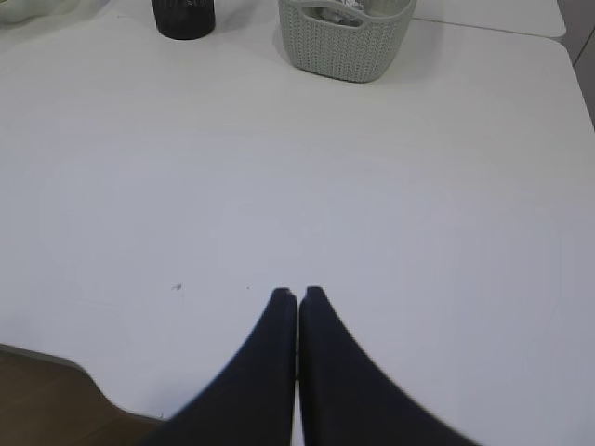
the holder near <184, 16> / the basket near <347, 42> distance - 220 millimeters
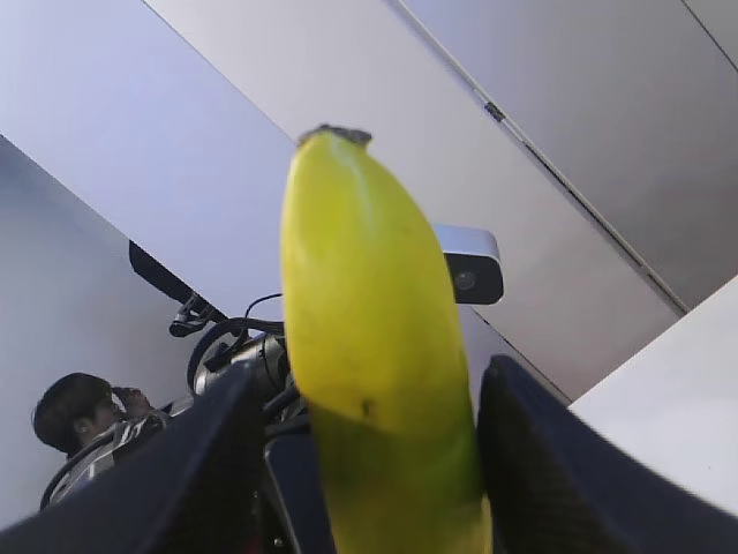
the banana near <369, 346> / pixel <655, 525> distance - 51 millimeters
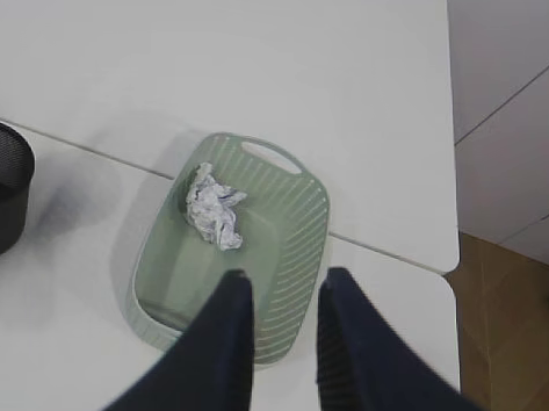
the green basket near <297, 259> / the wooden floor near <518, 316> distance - 1278 millimeters
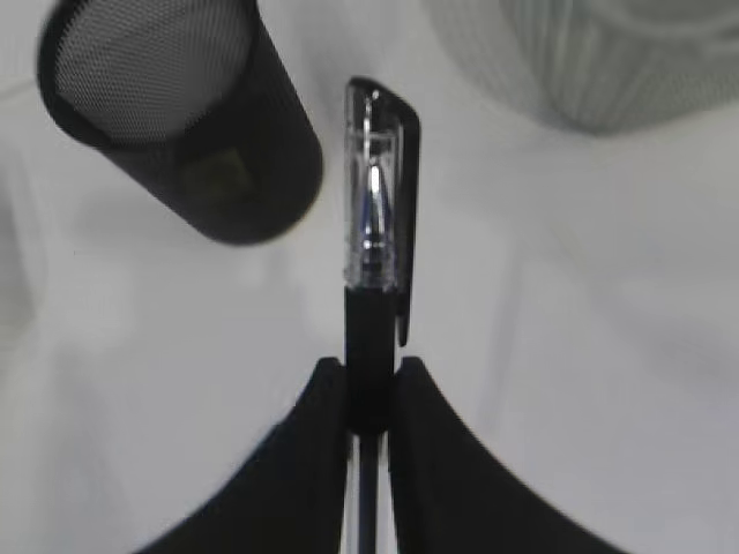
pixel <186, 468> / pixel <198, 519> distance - 219 millimeters
